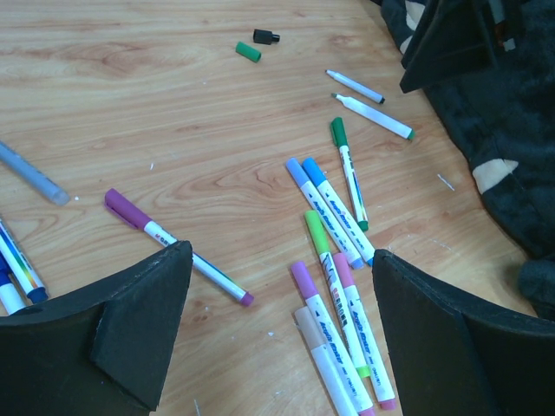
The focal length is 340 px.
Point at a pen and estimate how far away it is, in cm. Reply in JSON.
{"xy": [338, 130], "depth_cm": 37.4}
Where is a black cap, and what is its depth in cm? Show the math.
Position in the image: (261, 36)
Edges: (253, 35), (279, 39)
Apparent size = √((279 - 253)² + (39 - 35)²) = 26 px
Actual size ≈ 3.5 cm
Distance from the camera = focal length × actual size / apparent size = 340 × 3.5 / 26 = 45.8 cm
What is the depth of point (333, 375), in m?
0.240
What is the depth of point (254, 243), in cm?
28.7
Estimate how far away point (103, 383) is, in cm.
7.8
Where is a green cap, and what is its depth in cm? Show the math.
Position in the image: (310, 216)
Edges: (310, 211), (324, 252)
Apparent size = √((324 - 310)² + (252 - 211)²) = 43 px
Actual size ≈ 4.0 cm
Distance from the camera = focal length × actual size / apparent size = 340 × 4.0 / 43 = 31.6 cm
